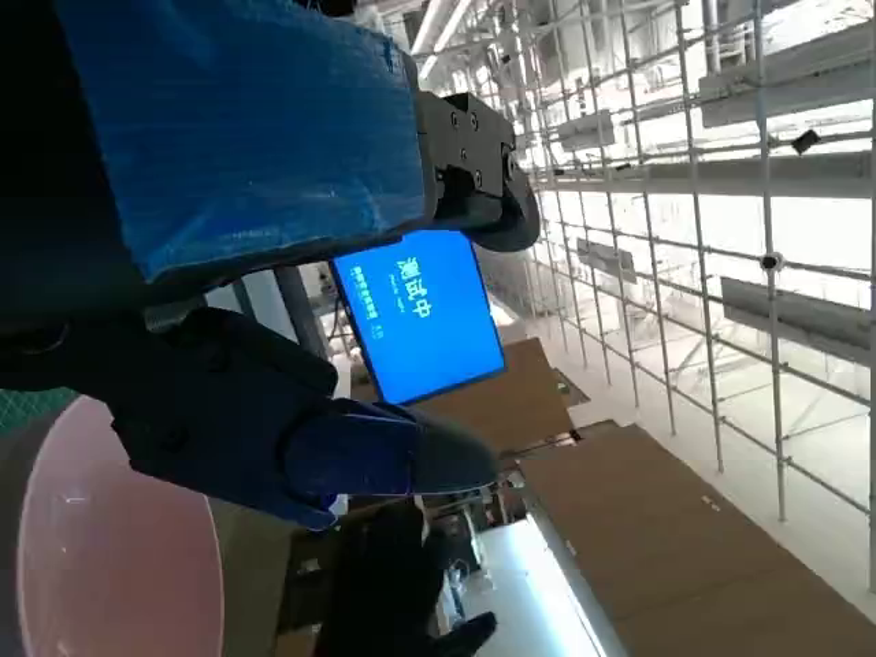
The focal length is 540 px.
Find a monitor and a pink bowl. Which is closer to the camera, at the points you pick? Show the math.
Monitor: pixel (415, 294), depth ≈ 143.4 cm
Pink bowl: pixel (80, 523), depth ≈ 30.5 cm
Compare the depths: 30.5 < 143.4
Closer: pink bowl
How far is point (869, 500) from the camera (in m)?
2.740
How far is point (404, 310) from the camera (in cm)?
143.9
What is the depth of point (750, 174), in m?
2.984
